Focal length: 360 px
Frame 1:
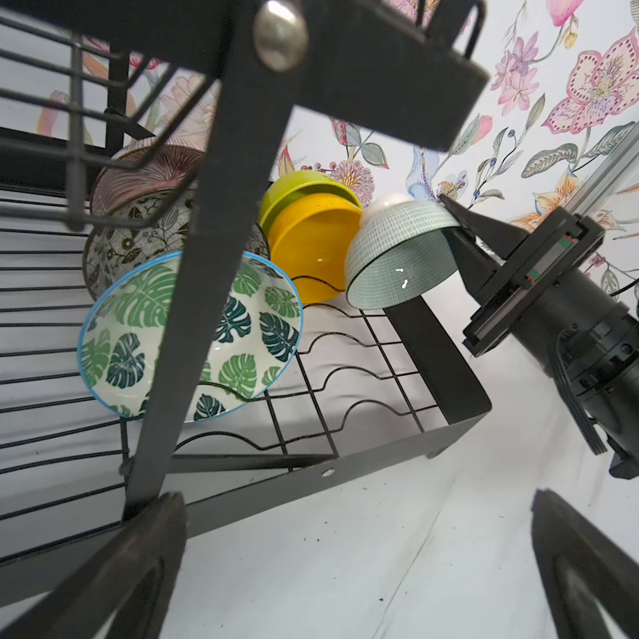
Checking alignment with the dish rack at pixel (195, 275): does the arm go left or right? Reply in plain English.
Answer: Left.
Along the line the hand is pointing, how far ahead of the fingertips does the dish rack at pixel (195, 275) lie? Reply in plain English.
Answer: Still 0.4 in.
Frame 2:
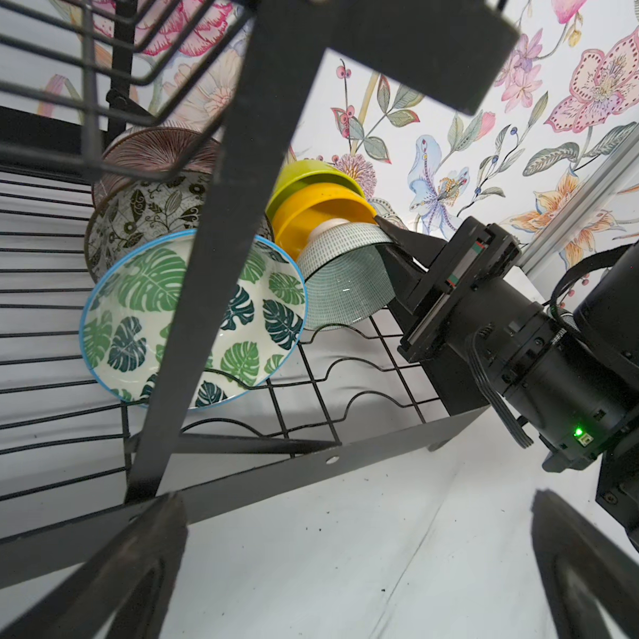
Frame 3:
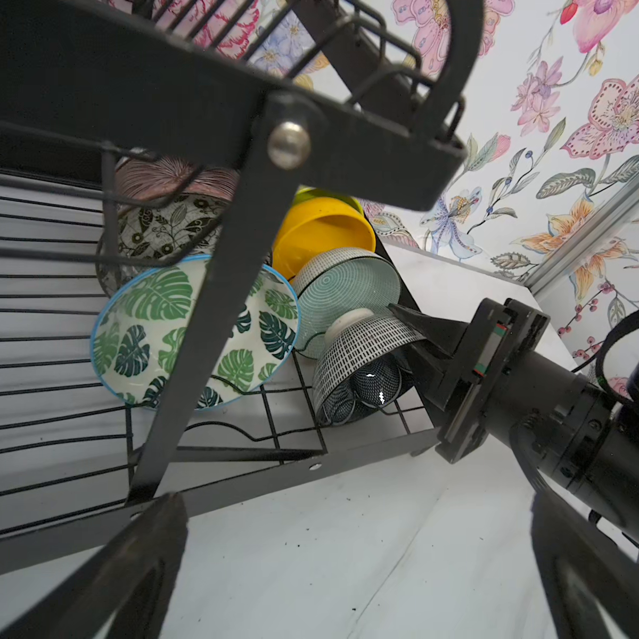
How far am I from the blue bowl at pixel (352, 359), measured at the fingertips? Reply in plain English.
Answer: I estimate 6.1 in.
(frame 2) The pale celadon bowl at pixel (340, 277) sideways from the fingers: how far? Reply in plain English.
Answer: I'd say 0.6 in left.
